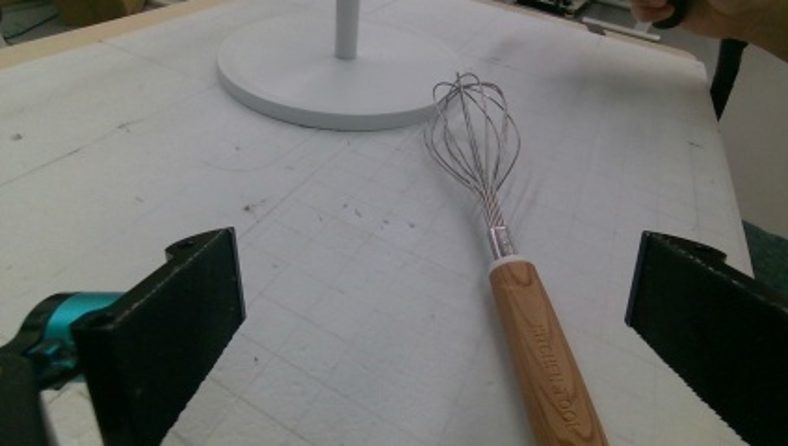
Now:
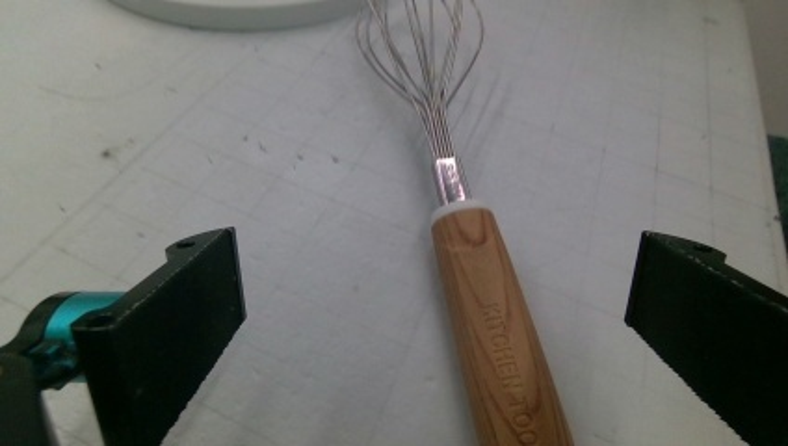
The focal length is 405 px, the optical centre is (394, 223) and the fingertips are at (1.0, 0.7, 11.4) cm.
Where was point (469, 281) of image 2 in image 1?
[521, 310]
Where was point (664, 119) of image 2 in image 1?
[662, 214]
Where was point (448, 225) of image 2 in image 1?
[503, 272]
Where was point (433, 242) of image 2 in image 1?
[491, 285]
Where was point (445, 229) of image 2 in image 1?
[501, 274]
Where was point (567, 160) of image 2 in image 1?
[587, 238]
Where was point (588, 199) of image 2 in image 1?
[604, 267]
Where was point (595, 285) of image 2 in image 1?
[613, 329]
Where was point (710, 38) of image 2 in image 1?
[695, 157]
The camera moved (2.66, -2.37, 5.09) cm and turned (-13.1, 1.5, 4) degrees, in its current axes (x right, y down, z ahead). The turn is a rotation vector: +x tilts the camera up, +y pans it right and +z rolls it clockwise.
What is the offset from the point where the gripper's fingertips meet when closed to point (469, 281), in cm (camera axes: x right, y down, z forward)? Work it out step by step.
In image 1: (521, 310)
Lens distortion: small
Without the rotation = (521, 310) rotated by (13.1, -1.5, -4) degrees = (509, 207)
Disparity in y = 207 - 281 = -74 px
Pixels from centre = 207 - 223 = -16 px
Depth = (focal length · move down - pixels from centre · move ahead) / disparity = (405 · (-2.37) - (-16) · 5.09) / (-74) = (-959.85 - (-81.44)) / (-74) = -878.41 / (-74) = 11.9 cm
Right of the camera = (x - centre x) · depth / focal length = (469 - 394) · 11.9 / 405 = 2.2 cm
Down from the camera = (y - centre y) · depth / focal length = (281 - 223) · 11.9 / 405 = 1.7 cm
From the fingertips = (right, down, depth) - fingertips = (2.2, 1.7, 11.9) - (1.0, 0.7, 11.4) = (1.2, 1.0, 0.5) cm
Is that point where the fingertips would close? maybe
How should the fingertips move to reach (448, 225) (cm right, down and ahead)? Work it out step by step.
In image 1: (503, 272)
Lens distortion: small
Without the rotation = (503, 272) rotated by (13.1, -1.5, -4) degrees = (492, 172)
Disparity in y = 172 - 225 = -53 px
Pixels from centre = 172 - 223 = -51 px
Depth = (focal length · move down - pixels from centre · move ahead) / disparity = (405 · (-2.37) - (-51) · 5.09) / (-53) = (-959.85 - (-259.59)) / (-53) = -700.26 / (-53) = 13.2 cm
Right of the camera = (x - centre x) · depth / focal length = (448 - 394) · 13.2 / 405 = 1.8 cm
Down from the camera = (y - centre y) · depth / focal length = (225 - 223) · 13.2 / 405 = 0.1 cm
From the fingertips = (right, down, depth) - fingertips = (1.8, 0.1, 13.2) - (1.0, 0.7, 11.4) = (0.8, -0.6, 1.8) cm
Is that point where the fingertips would close? no
